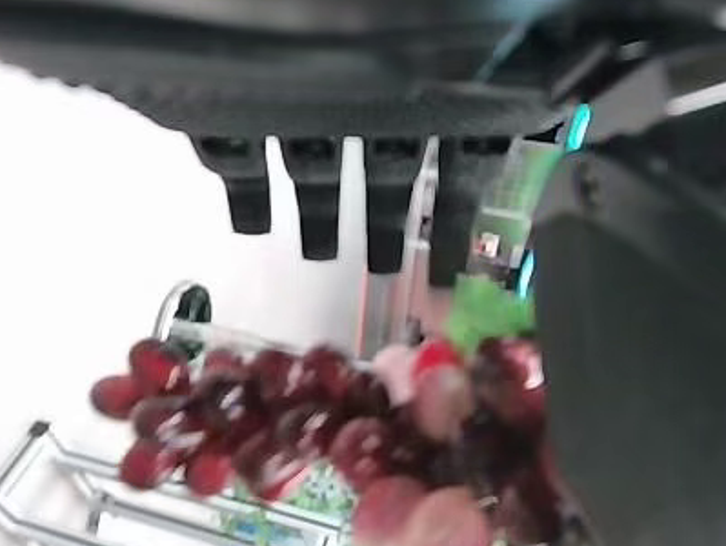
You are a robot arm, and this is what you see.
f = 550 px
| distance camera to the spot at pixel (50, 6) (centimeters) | 5 |
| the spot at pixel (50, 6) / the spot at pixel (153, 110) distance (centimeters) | 2 |
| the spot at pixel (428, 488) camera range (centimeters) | 13 |
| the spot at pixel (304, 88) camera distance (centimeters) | 6 |
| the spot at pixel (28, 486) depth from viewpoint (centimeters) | 107 |
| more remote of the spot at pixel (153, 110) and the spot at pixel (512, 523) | spot at pixel (512, 523) |
